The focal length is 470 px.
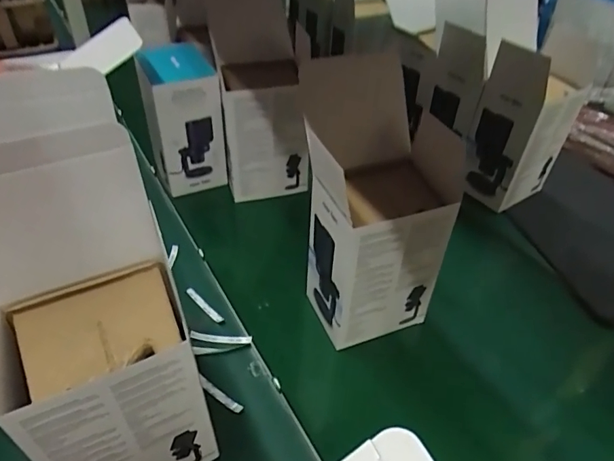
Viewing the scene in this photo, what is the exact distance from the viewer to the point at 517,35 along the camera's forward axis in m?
0.806

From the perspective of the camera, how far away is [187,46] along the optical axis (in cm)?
91.0

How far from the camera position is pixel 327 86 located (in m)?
0.675

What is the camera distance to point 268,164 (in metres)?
0.887

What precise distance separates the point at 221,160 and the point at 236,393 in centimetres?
47.2

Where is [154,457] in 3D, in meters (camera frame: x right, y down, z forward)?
(-0.155, 0.231, 0.481)

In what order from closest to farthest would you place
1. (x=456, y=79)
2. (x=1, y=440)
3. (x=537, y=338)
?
1. (x=1, y=440)
2. (x=537, y=338)
3. (x=456, y=79)

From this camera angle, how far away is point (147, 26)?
1.084 metres

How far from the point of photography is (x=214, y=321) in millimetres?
699

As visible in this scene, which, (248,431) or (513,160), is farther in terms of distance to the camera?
(513,160)

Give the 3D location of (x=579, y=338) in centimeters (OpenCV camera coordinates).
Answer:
(43.1, 17.1, 74.5)

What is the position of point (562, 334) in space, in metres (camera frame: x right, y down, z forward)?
(0.412, 0.167, 0.760)

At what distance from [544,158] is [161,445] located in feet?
2.634

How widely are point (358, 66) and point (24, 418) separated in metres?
0.486

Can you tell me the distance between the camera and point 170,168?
0.892m

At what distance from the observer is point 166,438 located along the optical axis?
471 mm

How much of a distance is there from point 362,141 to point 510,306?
382 mm

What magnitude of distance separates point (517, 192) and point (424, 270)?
38.7cm

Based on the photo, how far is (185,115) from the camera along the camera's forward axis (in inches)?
32.25

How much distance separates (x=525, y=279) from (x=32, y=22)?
1.303 meters

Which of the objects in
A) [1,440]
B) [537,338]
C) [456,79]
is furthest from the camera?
[456,79]

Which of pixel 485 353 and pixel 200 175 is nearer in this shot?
pixel 485 353

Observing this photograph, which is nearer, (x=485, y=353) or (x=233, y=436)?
(x=233, y=436)
